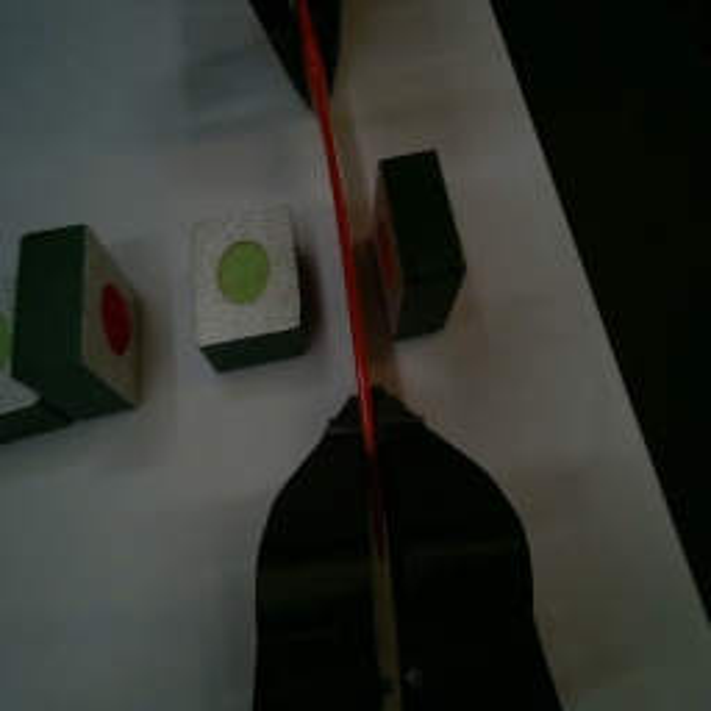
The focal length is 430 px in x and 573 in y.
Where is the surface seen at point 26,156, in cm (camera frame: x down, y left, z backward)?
(-5.5, 11.6, -15.0)

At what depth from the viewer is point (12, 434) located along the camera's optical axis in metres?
0.126

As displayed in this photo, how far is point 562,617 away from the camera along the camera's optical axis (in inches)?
4.78

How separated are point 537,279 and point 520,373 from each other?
0.086ft

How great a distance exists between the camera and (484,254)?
0.476 feet

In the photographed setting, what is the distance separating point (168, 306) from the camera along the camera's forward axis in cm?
14.1

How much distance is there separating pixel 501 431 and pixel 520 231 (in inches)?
2.10

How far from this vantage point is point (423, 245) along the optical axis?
0.373 ft

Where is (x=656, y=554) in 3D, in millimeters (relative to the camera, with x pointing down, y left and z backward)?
(42, -89, -125)

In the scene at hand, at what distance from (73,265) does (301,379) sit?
0.220ft

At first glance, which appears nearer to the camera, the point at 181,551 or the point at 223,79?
the point at 181,551

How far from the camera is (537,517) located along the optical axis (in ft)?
0.417

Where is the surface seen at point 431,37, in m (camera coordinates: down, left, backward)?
(-0.095, -0.030, -0.165)

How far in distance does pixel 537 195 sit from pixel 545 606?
0.101 m

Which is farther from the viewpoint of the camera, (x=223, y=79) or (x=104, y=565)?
(x=223, y=79)

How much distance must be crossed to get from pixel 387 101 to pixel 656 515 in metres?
0.138

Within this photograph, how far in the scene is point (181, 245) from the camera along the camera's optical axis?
0.145 m

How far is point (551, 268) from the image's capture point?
145 mm

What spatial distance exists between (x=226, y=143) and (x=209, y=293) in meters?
0.056

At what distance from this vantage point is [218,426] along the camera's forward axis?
0.133 m
